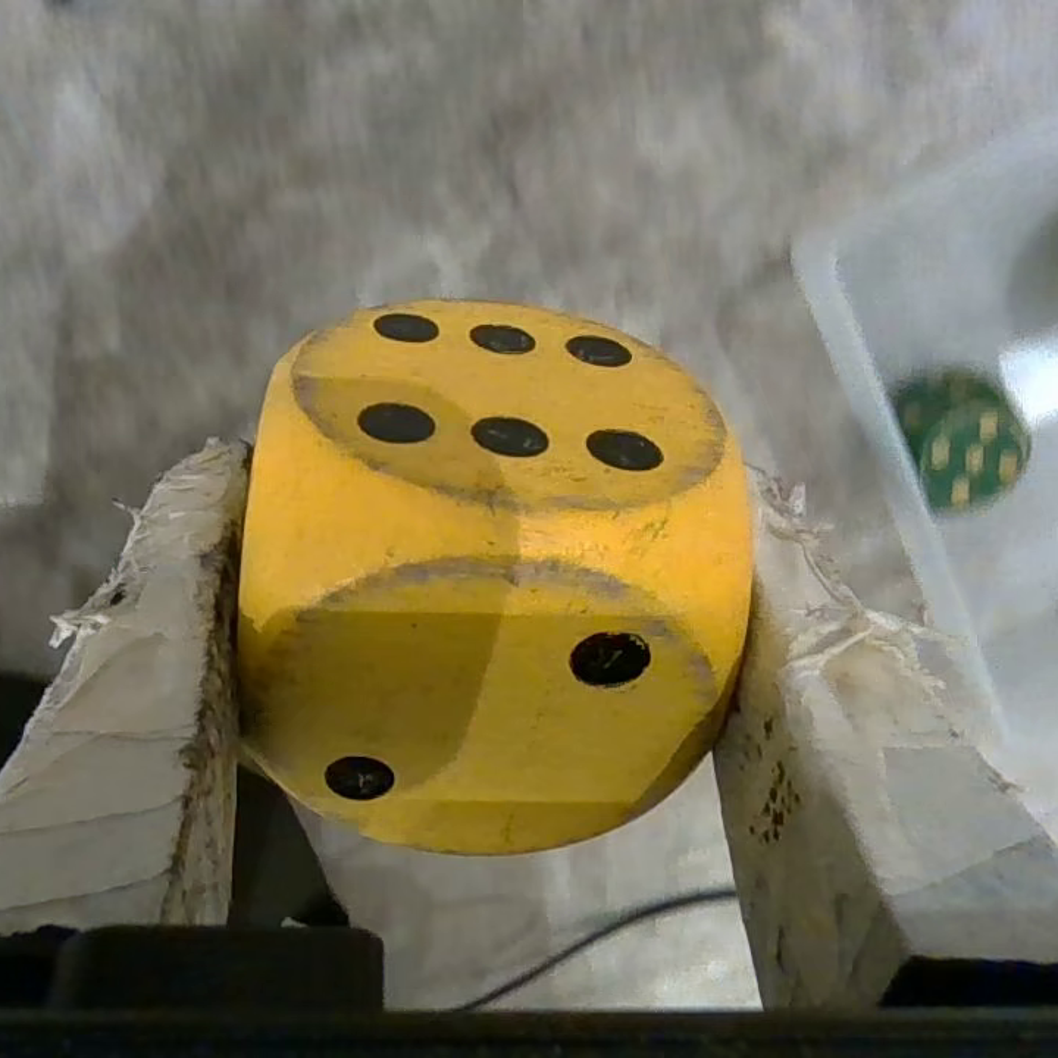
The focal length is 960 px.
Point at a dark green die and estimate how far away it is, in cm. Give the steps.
Pixel: (958, 438)
Endpoints: (942, 369), (990, 501)
Apparent size = sqrt((990 - 942)^2 + (501 - 369)^2) = 140 px
Actual size: about 6.3 cm
Depth = focal length * actual size / apparent size = 960 * 6.3 / 140 = 43.2 cm
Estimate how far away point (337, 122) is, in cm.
41.7
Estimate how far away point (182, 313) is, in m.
0.453
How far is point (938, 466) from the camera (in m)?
0.413
